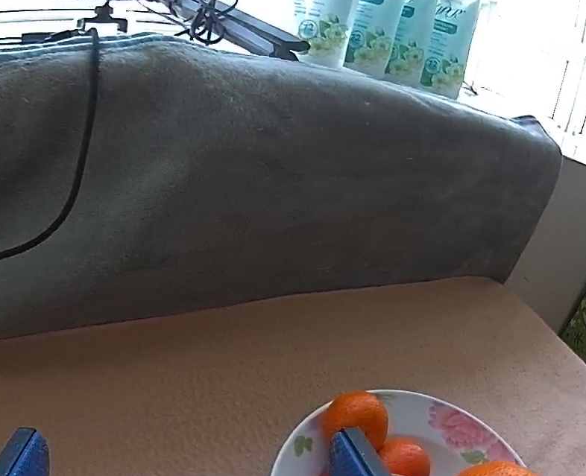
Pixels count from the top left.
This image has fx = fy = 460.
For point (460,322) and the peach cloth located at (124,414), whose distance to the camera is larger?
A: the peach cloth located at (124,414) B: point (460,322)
B
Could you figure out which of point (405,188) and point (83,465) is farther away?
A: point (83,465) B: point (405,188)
B
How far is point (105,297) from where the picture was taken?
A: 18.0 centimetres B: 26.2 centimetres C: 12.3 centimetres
B
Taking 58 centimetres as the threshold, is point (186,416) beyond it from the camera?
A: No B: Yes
A
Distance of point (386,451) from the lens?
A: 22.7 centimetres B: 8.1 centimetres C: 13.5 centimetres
A
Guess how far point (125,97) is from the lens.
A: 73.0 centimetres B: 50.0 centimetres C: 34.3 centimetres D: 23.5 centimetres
D
